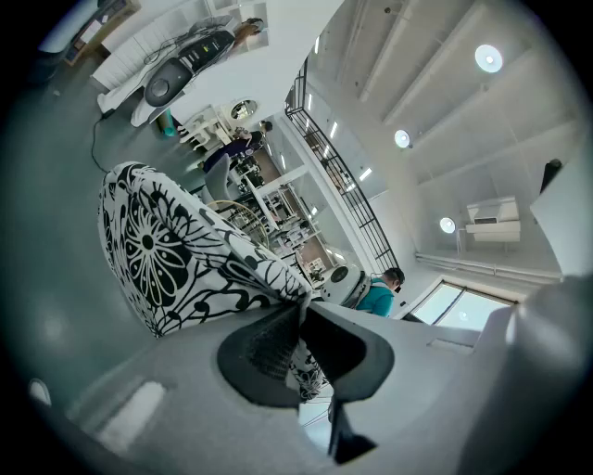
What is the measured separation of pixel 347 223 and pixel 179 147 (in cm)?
436.4

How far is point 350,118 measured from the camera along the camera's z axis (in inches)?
176.62

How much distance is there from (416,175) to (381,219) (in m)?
2.41

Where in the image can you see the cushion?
[157,250]

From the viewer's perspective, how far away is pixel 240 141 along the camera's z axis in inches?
86.16

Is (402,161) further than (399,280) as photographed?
Yes

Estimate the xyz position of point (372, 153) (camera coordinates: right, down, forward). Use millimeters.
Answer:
(2887, -3143, 4542)

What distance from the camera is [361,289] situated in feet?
3.34

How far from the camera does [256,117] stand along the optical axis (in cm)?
230.9

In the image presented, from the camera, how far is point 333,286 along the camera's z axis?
42.70 inches

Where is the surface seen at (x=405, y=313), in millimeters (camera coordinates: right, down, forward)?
(3159, 2284, 3192)

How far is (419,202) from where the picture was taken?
4.39 metres

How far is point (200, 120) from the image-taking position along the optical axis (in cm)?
160.7

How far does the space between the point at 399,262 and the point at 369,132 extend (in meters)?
5.19

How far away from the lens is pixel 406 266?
14.982 ft

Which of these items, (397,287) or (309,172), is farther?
(309,172)

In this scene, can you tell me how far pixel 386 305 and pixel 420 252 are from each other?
5.51 meters
